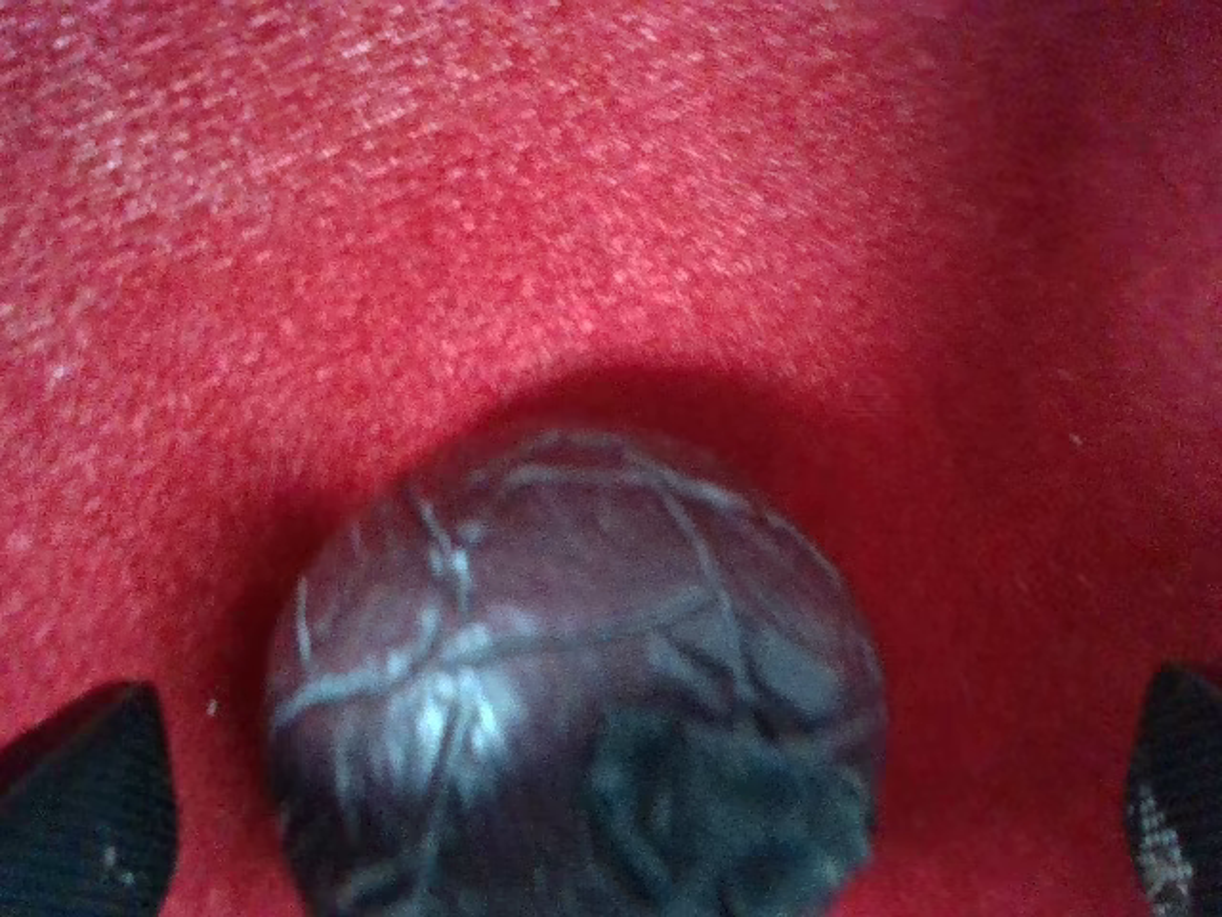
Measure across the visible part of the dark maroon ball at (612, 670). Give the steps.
Real size ≈ 5.8 cm
Edges: (270, 670), (881, 670)
Size in the image = 881 - 270 = 611 px
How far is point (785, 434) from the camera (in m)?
0.147
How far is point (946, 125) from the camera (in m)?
0.141
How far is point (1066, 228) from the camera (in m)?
0.145
